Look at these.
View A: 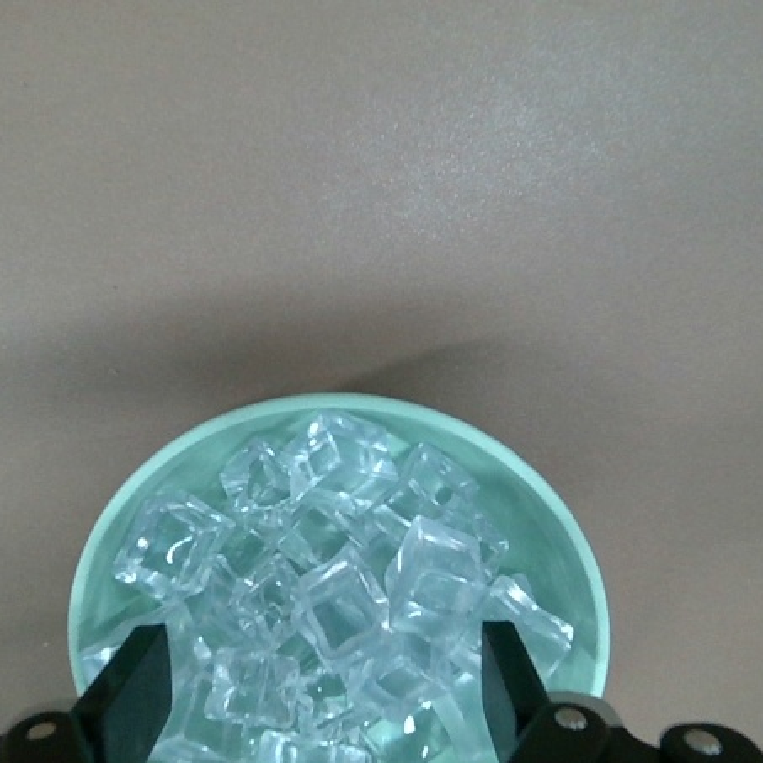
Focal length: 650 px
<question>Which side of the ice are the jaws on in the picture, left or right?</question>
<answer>Right.</answer>
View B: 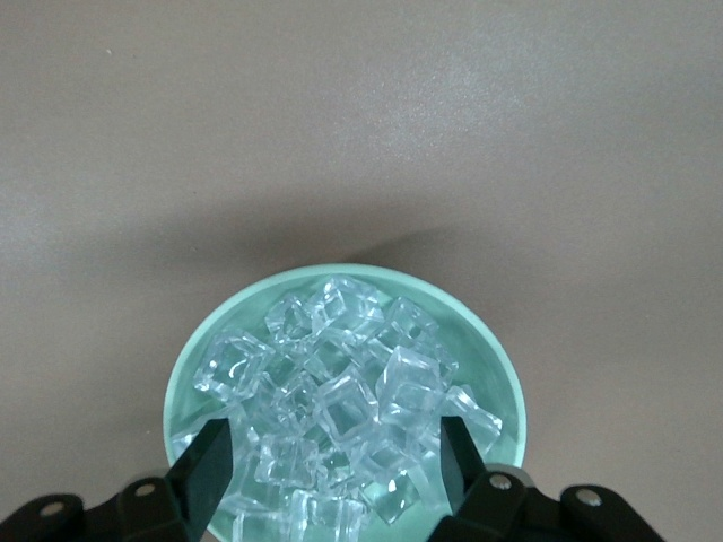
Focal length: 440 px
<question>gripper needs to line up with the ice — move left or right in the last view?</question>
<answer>Left.</answer>
